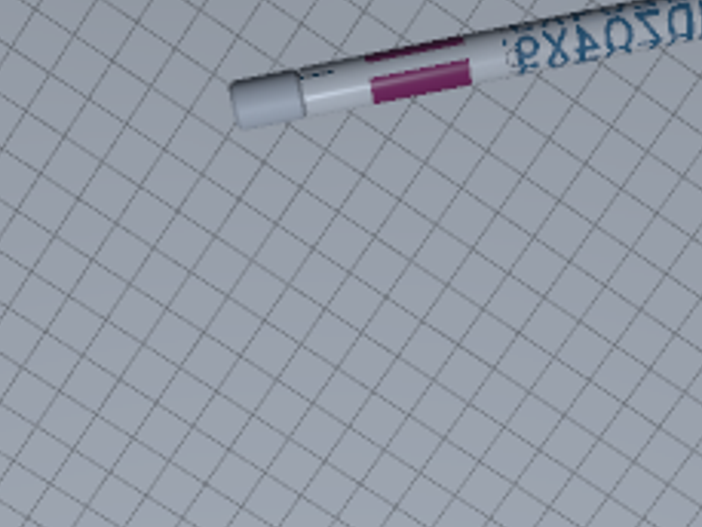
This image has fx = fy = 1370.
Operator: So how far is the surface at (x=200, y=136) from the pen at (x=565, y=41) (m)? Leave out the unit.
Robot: 0.076
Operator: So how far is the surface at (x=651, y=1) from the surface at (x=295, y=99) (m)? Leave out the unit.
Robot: 0.073
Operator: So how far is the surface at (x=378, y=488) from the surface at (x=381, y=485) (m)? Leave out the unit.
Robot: 0.001
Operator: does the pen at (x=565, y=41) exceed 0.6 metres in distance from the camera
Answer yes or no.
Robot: No.
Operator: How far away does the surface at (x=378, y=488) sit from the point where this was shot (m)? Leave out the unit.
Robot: 0.295
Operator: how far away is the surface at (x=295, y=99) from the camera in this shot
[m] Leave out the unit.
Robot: 0.273
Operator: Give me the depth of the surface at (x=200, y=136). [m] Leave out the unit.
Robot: 0.283
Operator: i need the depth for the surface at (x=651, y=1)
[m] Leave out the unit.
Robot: 0.273
